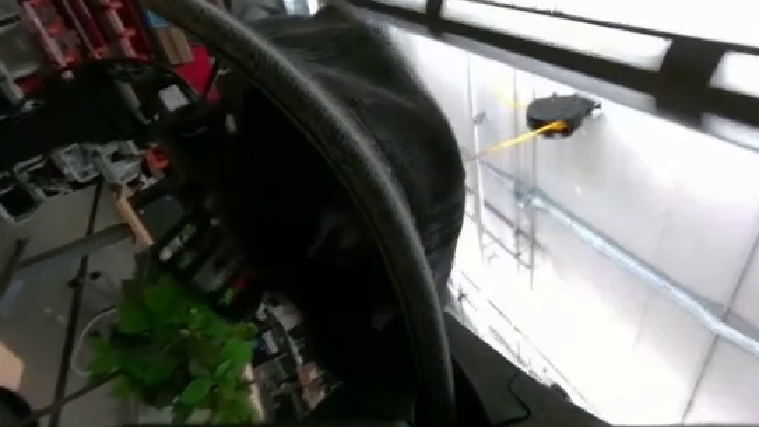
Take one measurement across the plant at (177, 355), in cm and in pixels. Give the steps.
Physical size ≈ 18.5 cm
Edges: (118, 321), (249, 398)
Size in the image = √((249 − 118)² + (398 − 321)²) = 152 px
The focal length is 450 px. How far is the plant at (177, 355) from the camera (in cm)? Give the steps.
Distance = focal length × physical size / size in the image = 450 × 18.5 / 152 = 54.8 cm
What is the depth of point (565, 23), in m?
1.429
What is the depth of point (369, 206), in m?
0.073
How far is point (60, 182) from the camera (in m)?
2.072
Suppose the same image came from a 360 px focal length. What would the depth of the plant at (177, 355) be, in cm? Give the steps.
Distance = focal length × physical size / size in the image = 360 × 18.5 / 152 = 43.8 cm
